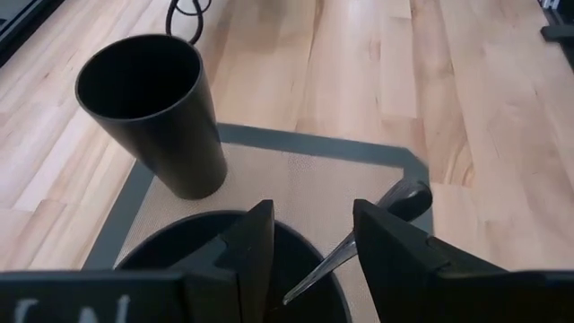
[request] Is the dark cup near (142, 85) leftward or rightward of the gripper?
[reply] left
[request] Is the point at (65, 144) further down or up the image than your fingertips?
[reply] up
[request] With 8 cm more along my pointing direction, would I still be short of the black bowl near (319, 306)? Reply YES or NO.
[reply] NO
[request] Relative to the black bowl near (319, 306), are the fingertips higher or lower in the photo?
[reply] higher
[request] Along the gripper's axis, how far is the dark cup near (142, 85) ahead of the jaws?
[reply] ~4.8 in
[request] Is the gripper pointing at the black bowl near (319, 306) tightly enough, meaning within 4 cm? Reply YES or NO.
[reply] NO
